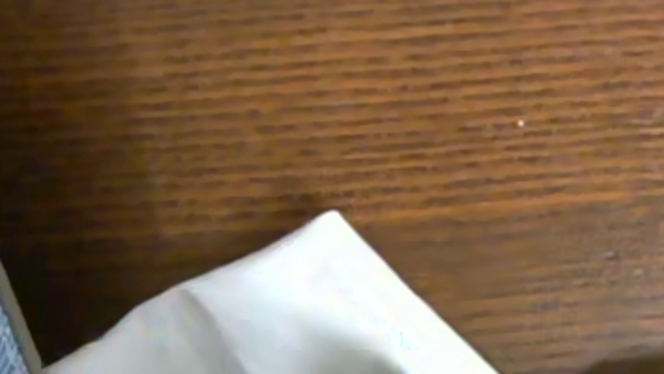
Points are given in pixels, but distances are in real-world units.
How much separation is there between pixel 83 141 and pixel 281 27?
0.137 ft

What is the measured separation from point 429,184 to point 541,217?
0.021 m

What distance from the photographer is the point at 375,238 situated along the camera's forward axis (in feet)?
0.356

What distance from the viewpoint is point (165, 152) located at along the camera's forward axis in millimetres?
115

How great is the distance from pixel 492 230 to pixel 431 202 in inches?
0.48

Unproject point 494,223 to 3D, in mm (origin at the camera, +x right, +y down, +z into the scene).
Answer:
(30, 7, 107)

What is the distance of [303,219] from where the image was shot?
0.358ft

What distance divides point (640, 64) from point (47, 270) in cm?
11.3

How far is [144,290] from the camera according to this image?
0.112m

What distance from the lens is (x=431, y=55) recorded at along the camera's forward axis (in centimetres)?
11.0

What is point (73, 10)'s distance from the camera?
0.388ft

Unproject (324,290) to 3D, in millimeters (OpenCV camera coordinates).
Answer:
(-1, 17, 101)

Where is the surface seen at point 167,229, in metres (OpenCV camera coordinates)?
(-0.029, 0.008, 0.114)

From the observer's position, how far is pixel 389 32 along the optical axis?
0.366 feet

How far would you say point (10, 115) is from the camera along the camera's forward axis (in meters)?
0.117

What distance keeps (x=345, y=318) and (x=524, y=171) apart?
42mm

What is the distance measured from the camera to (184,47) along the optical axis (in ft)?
0.380

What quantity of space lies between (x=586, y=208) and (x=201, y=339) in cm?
7.1
